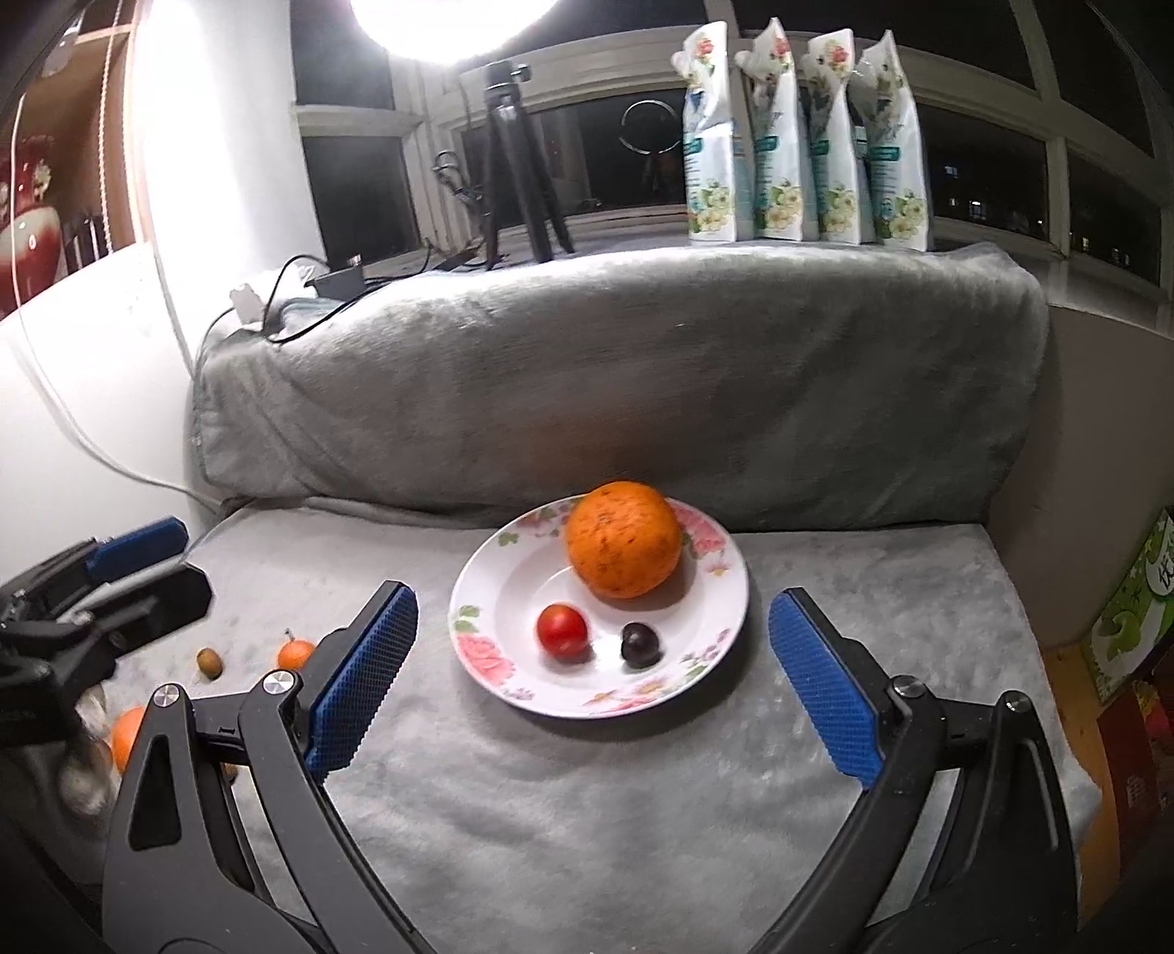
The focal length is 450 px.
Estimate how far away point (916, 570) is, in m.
0.243
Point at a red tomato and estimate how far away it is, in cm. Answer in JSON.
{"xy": [563, 630], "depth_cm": 24.0}
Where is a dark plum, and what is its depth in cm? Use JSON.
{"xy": [640, 644], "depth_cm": 23.2}
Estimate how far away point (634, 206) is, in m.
1.006
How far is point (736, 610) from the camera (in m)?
0.228
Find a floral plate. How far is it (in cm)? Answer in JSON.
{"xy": [483, 587], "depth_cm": 28.4}
